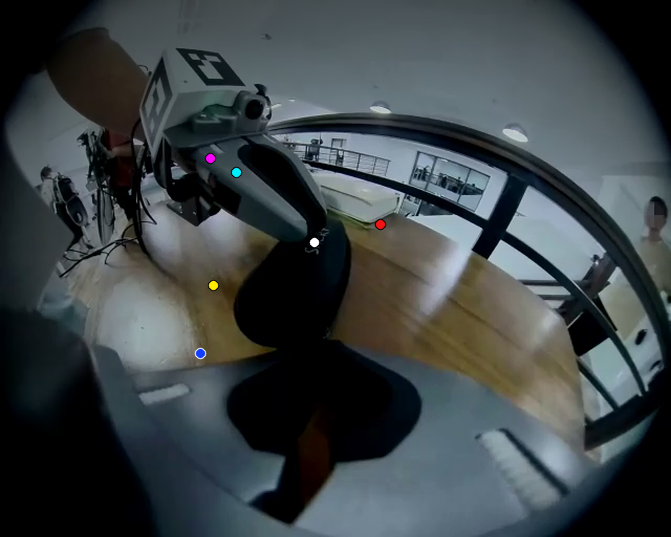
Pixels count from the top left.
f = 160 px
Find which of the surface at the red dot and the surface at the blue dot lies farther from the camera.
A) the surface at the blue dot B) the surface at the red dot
B) the surface at the red dot

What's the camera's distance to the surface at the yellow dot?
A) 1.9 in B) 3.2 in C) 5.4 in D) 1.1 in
C) 5.4 in

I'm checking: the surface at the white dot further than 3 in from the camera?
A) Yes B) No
A) Yes

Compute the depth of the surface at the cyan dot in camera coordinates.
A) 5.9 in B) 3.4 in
B) 3.4 in

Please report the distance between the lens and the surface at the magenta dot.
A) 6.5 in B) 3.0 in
B) 3.0 in

